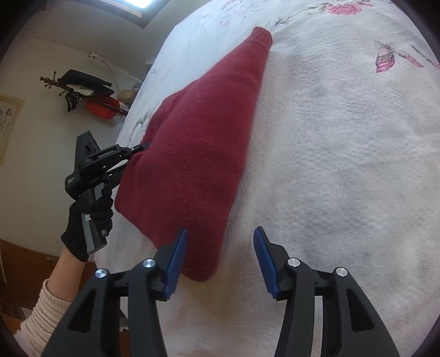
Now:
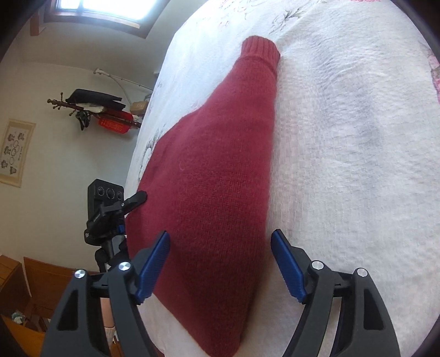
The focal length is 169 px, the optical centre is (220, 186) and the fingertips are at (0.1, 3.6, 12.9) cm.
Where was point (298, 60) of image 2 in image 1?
[278, 53]
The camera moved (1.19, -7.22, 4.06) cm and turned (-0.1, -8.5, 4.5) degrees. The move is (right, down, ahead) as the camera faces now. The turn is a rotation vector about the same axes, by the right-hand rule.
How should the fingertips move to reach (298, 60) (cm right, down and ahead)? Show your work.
In image 1: (278, 53)
Lens distortion: too large to triangulate
Depth ≈ 13.3 cm
Right of the camera ≈ 8.7 cm
Down from the camera ≈ -14.2 cm
Offset = (right, down, depth) − fingertips = (8.7, -14.2, 13.3) − (0.1, 3.6, 12.9) = (8.6, -17.8, 0.4) cm
Between the fingers? no
